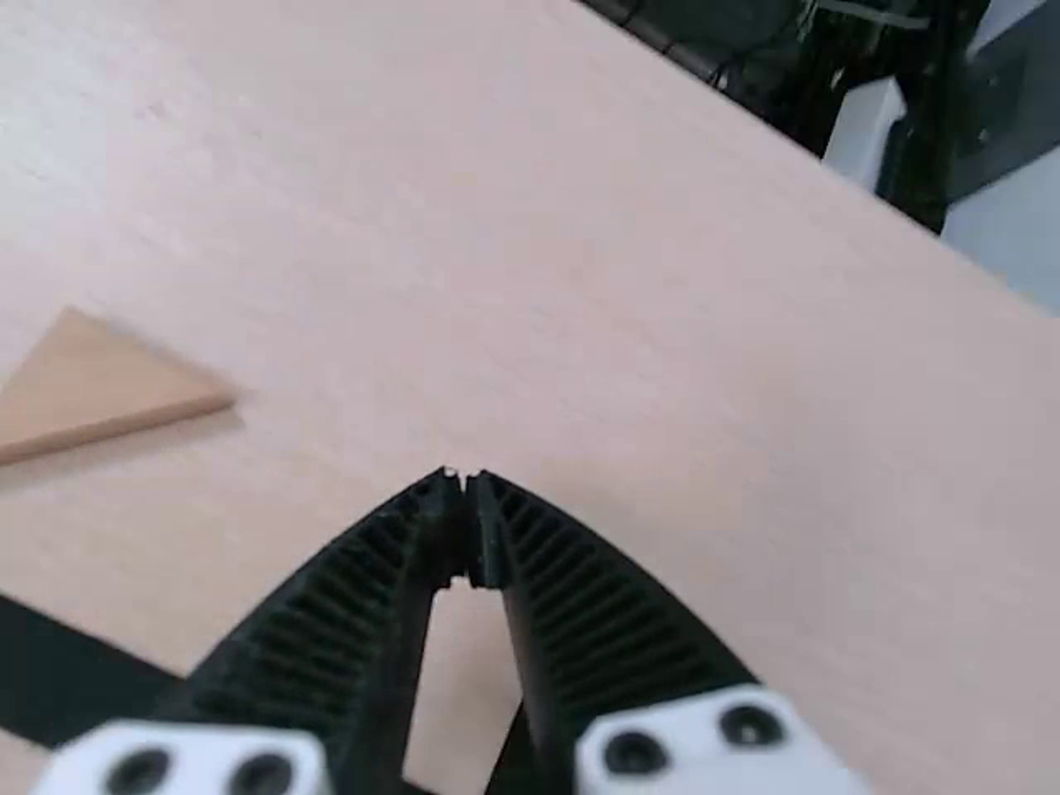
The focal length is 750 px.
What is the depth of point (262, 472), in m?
0.153
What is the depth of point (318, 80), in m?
0.179
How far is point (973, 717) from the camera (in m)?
0.188
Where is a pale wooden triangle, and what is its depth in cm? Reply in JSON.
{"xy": [100, 390], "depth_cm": 14.5}
